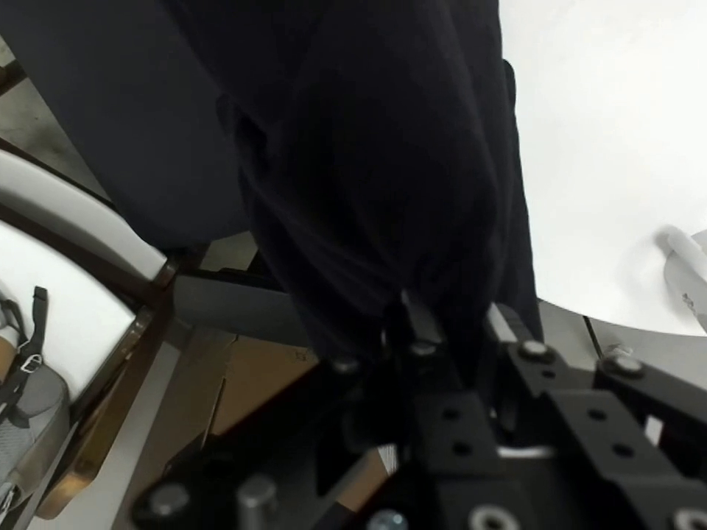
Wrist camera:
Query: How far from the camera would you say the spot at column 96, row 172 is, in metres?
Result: Approximately 0.805 metres.
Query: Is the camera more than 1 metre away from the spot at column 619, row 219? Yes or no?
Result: No.
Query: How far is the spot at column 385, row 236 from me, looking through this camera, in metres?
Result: Approximately 0.163 metres.
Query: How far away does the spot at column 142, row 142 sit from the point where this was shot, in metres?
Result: Approximately 0.754 metres.
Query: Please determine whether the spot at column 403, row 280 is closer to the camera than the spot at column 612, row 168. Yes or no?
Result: Yes.
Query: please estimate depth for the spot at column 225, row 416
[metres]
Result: Approximately 1.007 metres.
